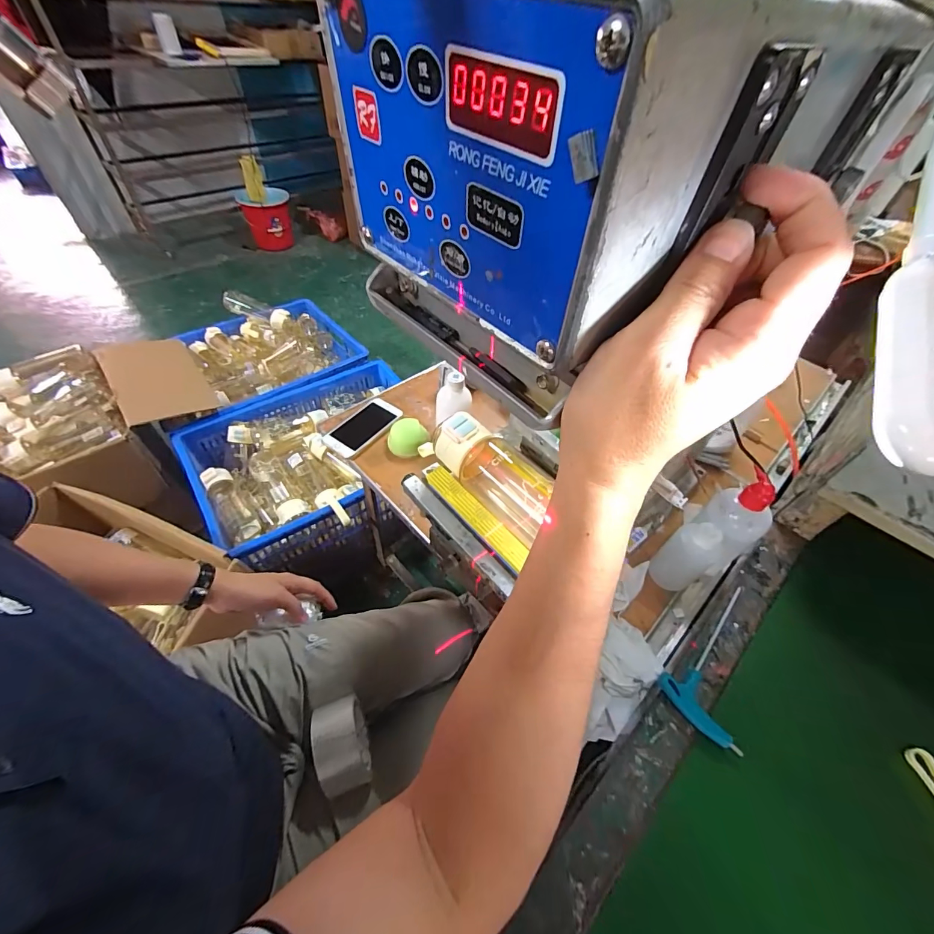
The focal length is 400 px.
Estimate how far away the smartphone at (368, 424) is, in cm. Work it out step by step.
Edges: (332, 449), (392, 404)
True span across the line of sight ~ 14.8 cm
Span in pixels = sqrt((392 - 332)**2 + (449 - 404)**2) = 75 px
Distance = focal length * true span / span in pixels = 400 * 14.8 / 75 = 78.9 cm
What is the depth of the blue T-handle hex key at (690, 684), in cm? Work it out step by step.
Edges: (738, 587), (740, 756)
True span across the line of sight ~ 20.0 cm
Span in pixels = sqrt((740 - 738)**2 + (756 - 587)**2) = 169 px
Distance = focal length * true span / span in pixels = 400 * 20.0 / 169 = 47.3 cm
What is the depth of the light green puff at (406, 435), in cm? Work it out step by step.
Edges: (386, 437), (430, 437)
True span across the line of sight ~ 8.5 cm
Span in pixels = 430 - 386 = 44 px
Distance = focal length * true span / span in pixels = 400 * 8.5 / 44 = 77.3 cm
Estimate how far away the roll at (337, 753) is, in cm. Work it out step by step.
Edges: (333, 701), (347, 792)
True span across the line of sight ~ 11.6 cm
Span in pixels = sqrt((347 - 333)**2 + (792 - 701)**2) = 92 px
Distance = focal length * true span / span in pixels = 400 * 11.6 / 92 = 50.4 cm
